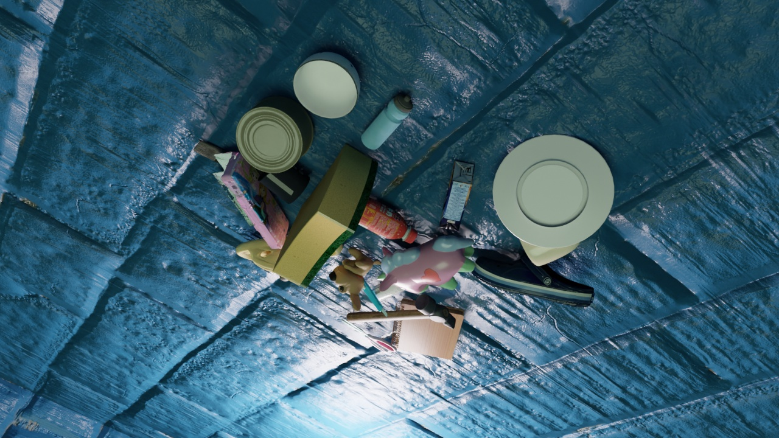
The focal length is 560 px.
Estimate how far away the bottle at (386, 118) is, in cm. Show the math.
Opposite edges: (409, 95), (365, 146)
Real size parallel to the image plane ≈ 12.1 cm
Size in the image = √((409 - 365)² + (146 - 95)²) = 67 px
Distance = focal length × real size / size in the image = 560 × 12.1 / 67 = 101.1 cm
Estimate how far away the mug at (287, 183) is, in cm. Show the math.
Opposite edges: (265, 174), (294, 201)
Real size parallel to the image plane ≈ 8.0 cm
Size in the image = √((294 - 265)² + (201 - 174)²) = 40 px
Distance = focal length × real size / size in the image = 560 × 8.0 / 40 = 112.0 cm
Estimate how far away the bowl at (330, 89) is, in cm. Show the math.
Opposite edges: (293, 85), (360, 85)
Real size parallel to the image plane ≈ 11.4 cm
Size in the image = 360 - 293 = 67 px
Distance = focal length × real size / size in the image = 560 × 11.4 / 67 = 95.3 cm
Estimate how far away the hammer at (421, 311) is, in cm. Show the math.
Opposite edges: (347, 314), (455, 321)
Real size parallel to the image plane ≈ 26.6 cm
Size in the image = √((455 - 347)² + (321 - 314)²) = 108 px
Distance = focal length × real size / size in the image = 560 × 26.6 / 108 = 137.9 cm
